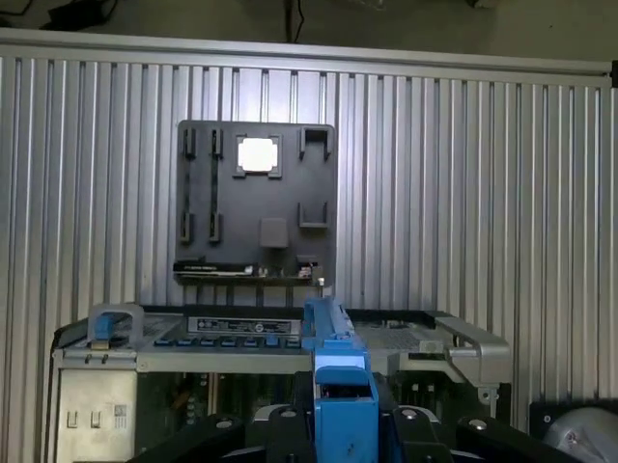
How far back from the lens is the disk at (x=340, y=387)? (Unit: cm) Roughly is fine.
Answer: The depth is 11 centimetres.
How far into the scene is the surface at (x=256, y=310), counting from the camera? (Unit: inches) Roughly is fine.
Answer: The camera is 19 inches from the surface at (x=256, y=310).
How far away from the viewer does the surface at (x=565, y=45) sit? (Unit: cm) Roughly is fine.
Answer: Looks like 148 centimetres.
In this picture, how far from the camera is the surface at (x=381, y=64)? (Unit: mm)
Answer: 526 millimetres or so.
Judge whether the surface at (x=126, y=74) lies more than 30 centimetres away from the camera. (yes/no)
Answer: Yes.
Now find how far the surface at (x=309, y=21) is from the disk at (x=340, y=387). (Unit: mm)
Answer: That's roughly 1520 millimetres.
